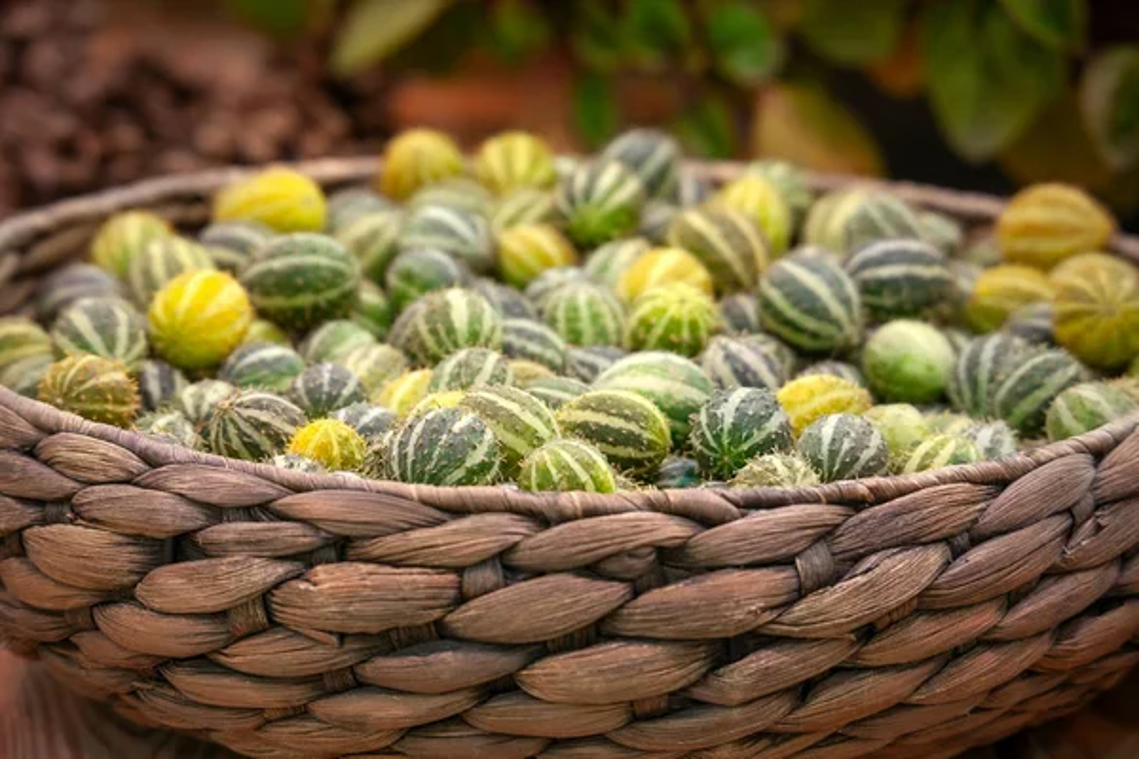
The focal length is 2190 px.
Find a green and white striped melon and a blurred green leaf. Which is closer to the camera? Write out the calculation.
Green and white striped melon: pixel (302, 279), depth ≈ 76.9 cm
Blurred green leaf: pixel (595, 109), depth ≈ 118.4 cm
Compare the depths: 76.9 < 118.4
Answer: green and white striped melon
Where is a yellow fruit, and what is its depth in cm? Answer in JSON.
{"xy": [274, 202], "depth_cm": 82.5}
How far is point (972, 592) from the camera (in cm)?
62.2
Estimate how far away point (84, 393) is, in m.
0.70
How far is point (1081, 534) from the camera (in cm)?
64.0
